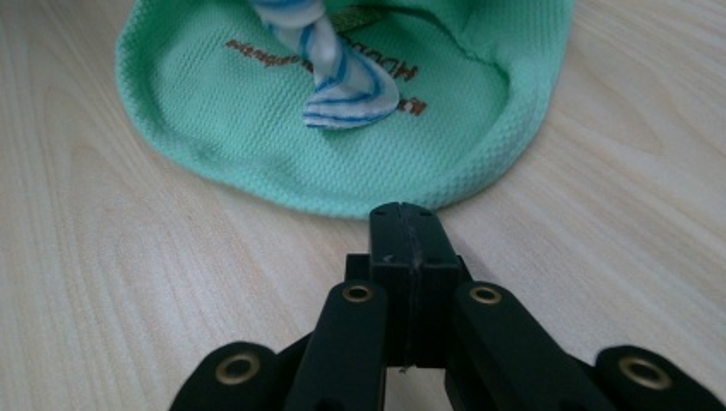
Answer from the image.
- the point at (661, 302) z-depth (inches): 4.2
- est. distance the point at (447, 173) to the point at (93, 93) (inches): 6.5
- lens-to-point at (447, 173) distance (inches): 4.5
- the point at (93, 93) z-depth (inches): 6.7
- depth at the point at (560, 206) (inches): 4.8
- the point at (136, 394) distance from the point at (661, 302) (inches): 6.2
